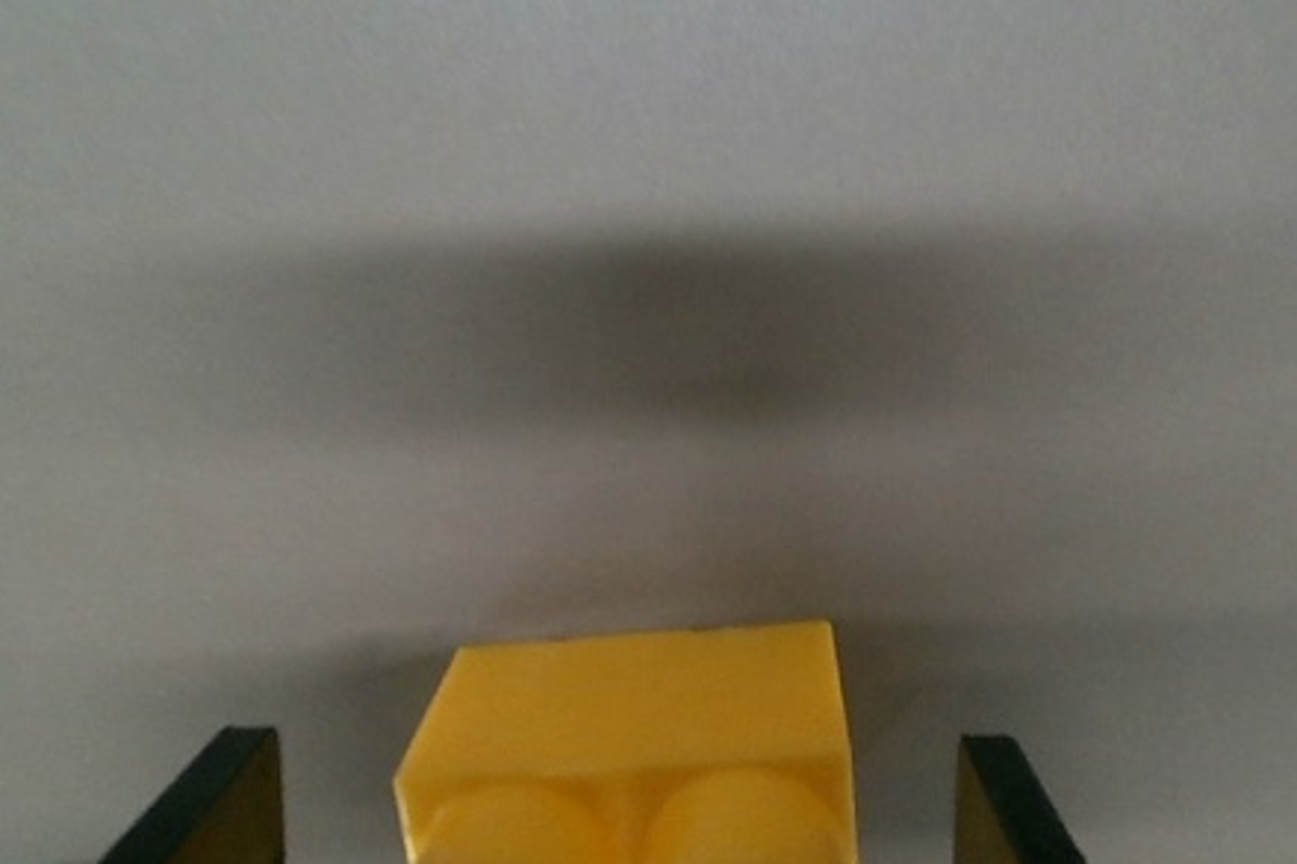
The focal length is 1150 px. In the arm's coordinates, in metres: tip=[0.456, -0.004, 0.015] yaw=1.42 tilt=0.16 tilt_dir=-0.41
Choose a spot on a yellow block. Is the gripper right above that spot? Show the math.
Yellow block: pixel (632, 800)
Going straight down, the gripper lands at: (624, 757)
Gap right in the picture ≈ 0.002 m
Gap up in the picture ≈ 0.001 m
Picture right, in the arm's axes = (cos(yaw), sin(yaw)) = (cos(1.42), sin(1.42)) = (0.150, 0.989)
Picture up, in the arm's axes = (-sin(yaw), cos(yaw)) = (-0.989, 0.150)
Move = gap right × picture right + gap up × picture up = 0.002 × (0.150, 0.989) + 0.001 × (-0.989, 0.150) = (-0.001, 0.002) m
Goal = tip + move = (0.456, -0.004) + (-0.001, 0.002) = (0.455, -0.002) m
Distance to move = √((-0.001)² + 0.002²) = 0.002 m
Lined up (within 0.02 m)? 0.002 < 0.02, so yes
